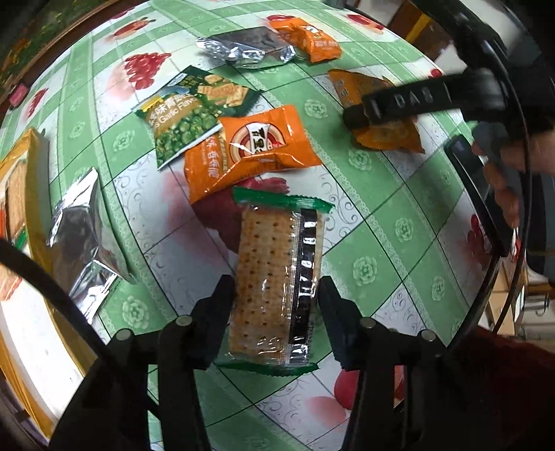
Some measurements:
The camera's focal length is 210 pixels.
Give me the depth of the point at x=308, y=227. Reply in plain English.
The range from the camera to the point at x=308, y=227 is 11.5cm.
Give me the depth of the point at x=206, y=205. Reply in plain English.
The range from the camera to the point at x=206, y=205 is 13.2cm.
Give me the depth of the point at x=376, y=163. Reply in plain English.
The range from the camera to the point at x=376, y=163 is 15.7cm.
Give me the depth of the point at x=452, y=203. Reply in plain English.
The range from the camera to the point at x=452, y=203 is 16.7cm.
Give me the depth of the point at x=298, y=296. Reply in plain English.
The range from the camera to the point at x=298, y=296 is 10.7cm.
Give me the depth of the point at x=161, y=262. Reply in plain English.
The range from the camera to the point at x=161, y=262 is 12.0cm.
